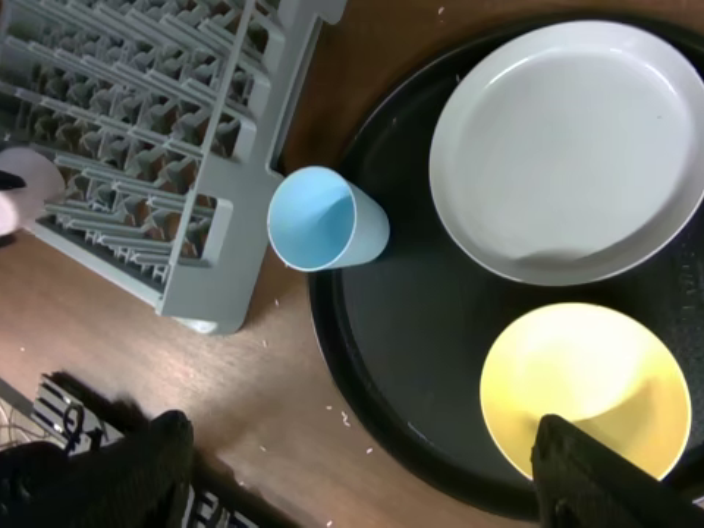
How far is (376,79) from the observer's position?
1.423ft

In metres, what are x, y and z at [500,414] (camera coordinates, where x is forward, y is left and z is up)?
(0.324, -0.102, -0.103)

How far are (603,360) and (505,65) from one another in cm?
22.8

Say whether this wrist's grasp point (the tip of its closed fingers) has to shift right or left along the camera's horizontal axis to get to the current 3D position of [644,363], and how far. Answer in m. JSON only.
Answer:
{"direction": "right", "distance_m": 0.184}

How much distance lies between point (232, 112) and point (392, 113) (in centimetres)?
13.6

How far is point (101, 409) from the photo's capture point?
566 mm

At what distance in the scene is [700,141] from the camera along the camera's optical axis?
0.983 ft

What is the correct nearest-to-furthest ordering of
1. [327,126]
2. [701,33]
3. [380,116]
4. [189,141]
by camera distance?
1. [701,33]
2. [380,116]
3. [327,126]
4. [189,141]

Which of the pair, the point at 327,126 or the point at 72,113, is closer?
the point at 327,126

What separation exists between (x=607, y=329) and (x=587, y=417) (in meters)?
0.071

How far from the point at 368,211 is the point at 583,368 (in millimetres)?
188

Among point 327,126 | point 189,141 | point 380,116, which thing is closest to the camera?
point 380,116

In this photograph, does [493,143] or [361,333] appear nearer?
[493,143]

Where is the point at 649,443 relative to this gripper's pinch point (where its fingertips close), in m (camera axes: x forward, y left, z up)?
(0.197, -0.184, -0.078)

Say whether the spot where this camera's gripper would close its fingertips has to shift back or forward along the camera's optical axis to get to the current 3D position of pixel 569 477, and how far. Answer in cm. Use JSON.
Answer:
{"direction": "back", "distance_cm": 1.7}

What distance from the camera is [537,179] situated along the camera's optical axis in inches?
14.01

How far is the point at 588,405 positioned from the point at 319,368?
0.738 feet

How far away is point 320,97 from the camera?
46.2cm

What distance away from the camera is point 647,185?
320mm

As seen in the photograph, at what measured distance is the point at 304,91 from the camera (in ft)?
1.544

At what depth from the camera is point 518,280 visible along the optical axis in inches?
13.29

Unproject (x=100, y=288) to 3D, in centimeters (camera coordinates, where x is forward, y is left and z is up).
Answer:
(59.8, 31.4, -3.0)

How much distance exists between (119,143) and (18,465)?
35.1 centimetres

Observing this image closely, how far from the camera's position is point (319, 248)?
387 mm

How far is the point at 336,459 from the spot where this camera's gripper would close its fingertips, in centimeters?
35.8

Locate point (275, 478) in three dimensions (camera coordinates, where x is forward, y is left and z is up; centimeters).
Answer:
(45.3, 7.3, -20.5)

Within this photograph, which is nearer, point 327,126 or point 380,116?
point 380,116
